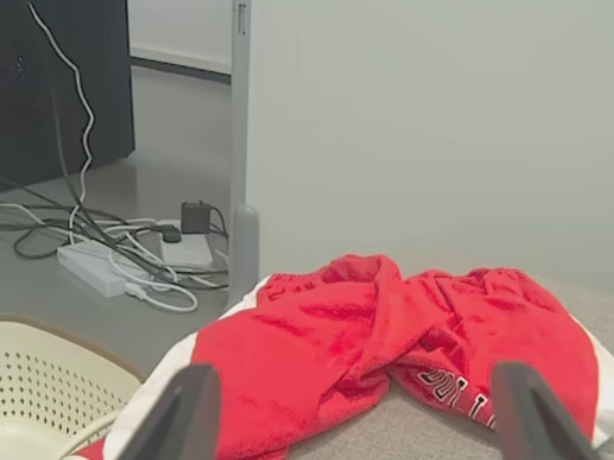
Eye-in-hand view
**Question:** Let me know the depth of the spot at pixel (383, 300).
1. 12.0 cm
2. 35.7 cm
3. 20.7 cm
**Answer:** 2

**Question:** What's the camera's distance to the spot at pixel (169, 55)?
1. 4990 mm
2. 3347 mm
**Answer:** 2

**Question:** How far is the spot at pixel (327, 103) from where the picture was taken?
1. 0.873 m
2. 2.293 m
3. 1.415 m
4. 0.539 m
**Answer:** 1

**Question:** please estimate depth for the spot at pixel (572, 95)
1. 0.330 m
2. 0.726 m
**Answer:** 2

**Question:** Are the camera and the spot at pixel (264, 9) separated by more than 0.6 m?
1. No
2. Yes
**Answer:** 2

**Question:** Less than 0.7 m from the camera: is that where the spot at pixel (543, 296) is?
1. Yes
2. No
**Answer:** 1

